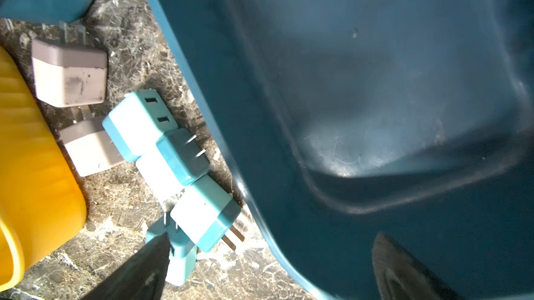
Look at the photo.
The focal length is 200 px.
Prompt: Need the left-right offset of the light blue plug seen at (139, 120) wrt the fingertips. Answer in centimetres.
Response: 10.3 left

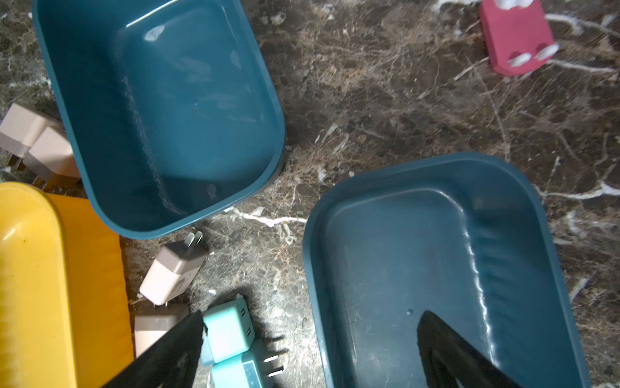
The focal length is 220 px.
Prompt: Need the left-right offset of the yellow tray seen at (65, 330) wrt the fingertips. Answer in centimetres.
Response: 18.9 left

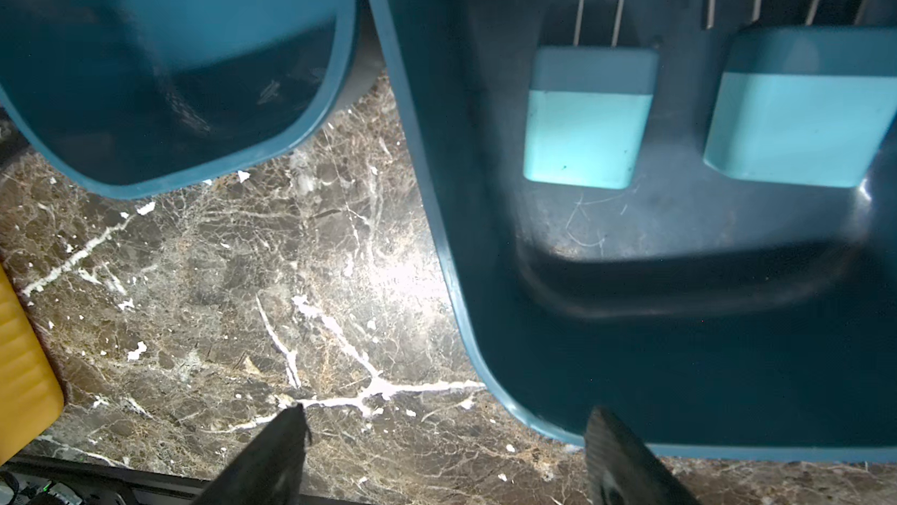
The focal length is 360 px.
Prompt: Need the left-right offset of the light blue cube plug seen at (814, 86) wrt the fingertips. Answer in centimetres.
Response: 11.6 right

